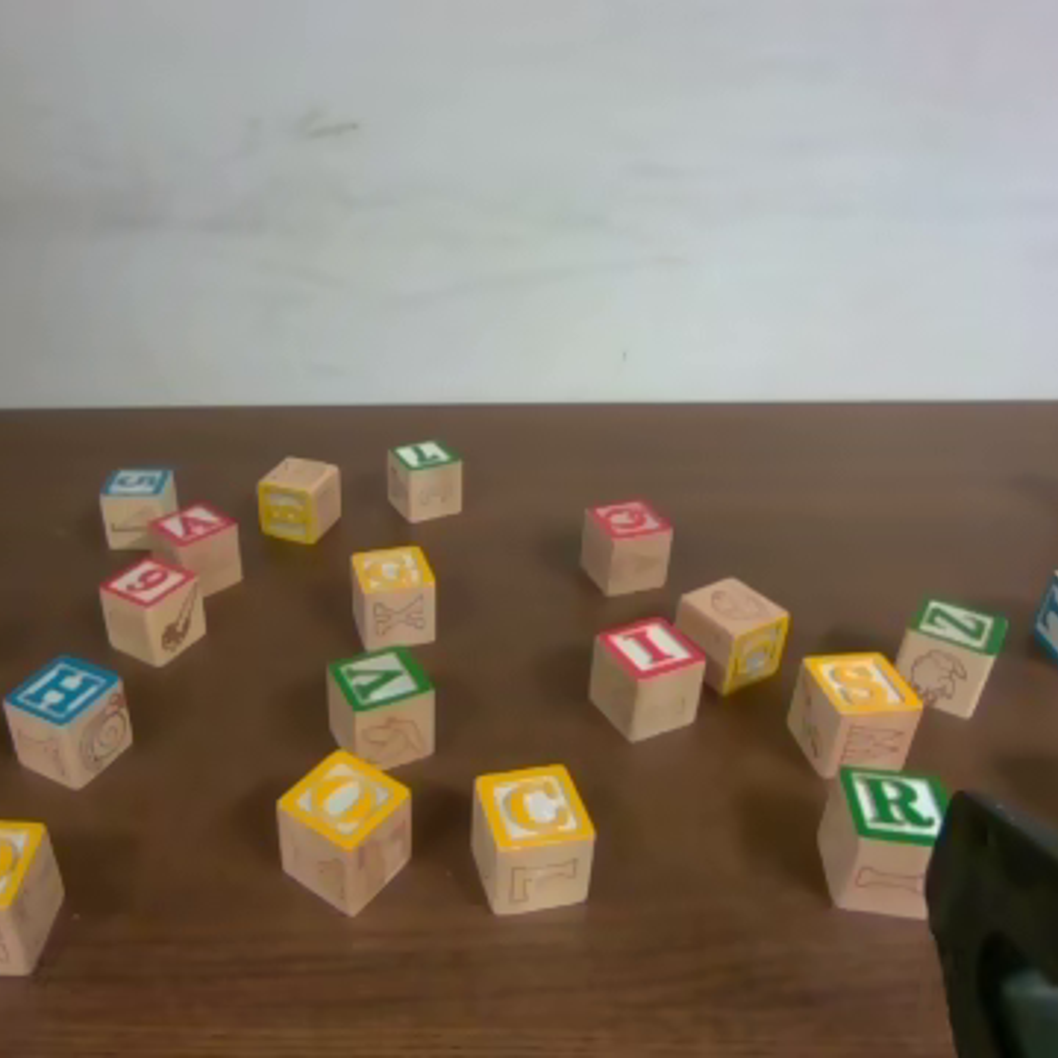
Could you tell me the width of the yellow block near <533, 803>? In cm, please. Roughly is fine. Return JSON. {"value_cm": 3}
